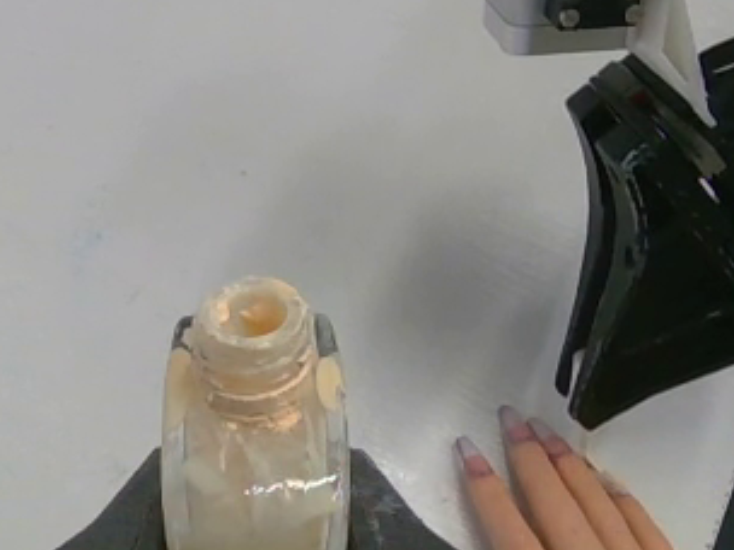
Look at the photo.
[INFO] the spot at x=170, y=104 distance to camera: 0.483 m
[INFO] nearest to cam (the spot at x=281, y=531|the spot at x=491, y=461): the spot at x=281, y=531
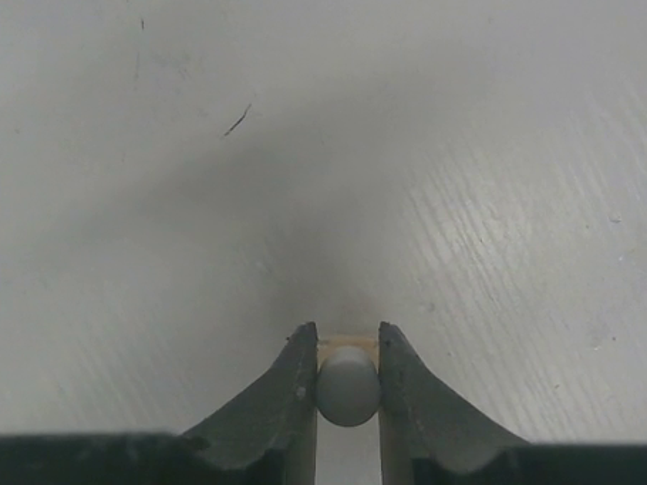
[INFO] the spot at x=518, y=2 distance to camera: 0.185 m
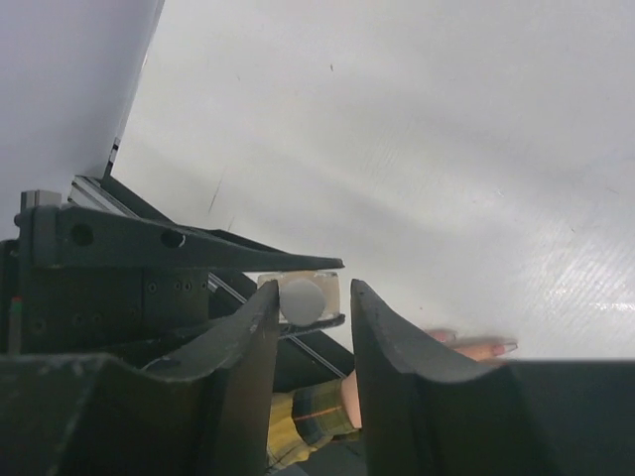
[INFO] the spot at x=267, y=36 distance to camera: 0.466 m
